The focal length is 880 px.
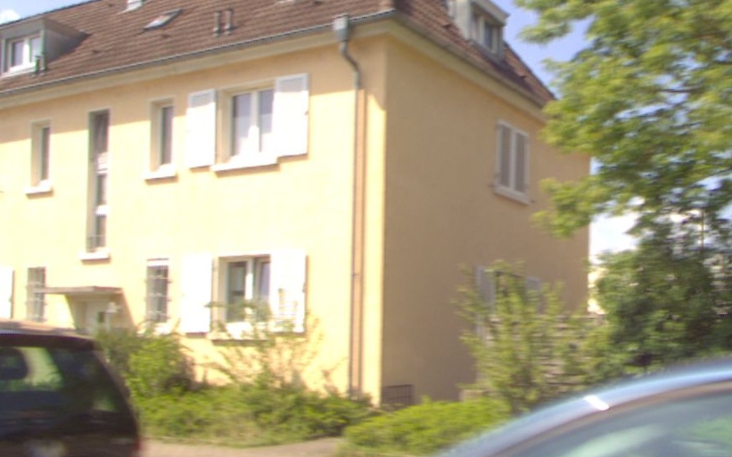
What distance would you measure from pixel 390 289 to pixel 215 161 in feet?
14.1

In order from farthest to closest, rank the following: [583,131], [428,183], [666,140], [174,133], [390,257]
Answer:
[174,133]
[428,183]
[390,257]
[583,131]
[666,140]

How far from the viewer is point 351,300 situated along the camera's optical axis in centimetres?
1412

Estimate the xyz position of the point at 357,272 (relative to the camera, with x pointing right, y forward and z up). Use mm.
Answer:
(-112, 14207, -682)

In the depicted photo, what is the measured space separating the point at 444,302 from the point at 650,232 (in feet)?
15.5

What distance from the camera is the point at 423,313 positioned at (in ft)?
48.9

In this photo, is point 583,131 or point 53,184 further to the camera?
point 53,184

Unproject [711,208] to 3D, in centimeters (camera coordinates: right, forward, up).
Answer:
(482, 1176, 30)

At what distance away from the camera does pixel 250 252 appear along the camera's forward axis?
15686mm

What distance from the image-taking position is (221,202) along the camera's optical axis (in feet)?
53.3

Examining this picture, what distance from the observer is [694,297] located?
1078 centimetres

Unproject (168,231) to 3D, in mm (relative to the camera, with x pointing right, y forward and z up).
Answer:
(-3596, 16951, -75)

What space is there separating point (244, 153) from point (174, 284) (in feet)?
8.72

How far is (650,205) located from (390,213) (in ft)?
13.6

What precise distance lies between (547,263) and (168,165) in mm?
8075

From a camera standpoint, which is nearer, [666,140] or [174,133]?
[666,140]

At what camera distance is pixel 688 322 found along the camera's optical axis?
1033 centimetres

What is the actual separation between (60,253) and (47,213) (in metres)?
0.92

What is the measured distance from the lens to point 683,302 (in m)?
10.9

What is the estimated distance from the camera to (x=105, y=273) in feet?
58.5

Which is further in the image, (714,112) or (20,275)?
(20,275)

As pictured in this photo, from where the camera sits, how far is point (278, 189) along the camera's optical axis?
15455 mm

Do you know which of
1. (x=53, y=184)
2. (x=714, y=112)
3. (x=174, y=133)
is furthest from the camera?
(x=53, y=184)
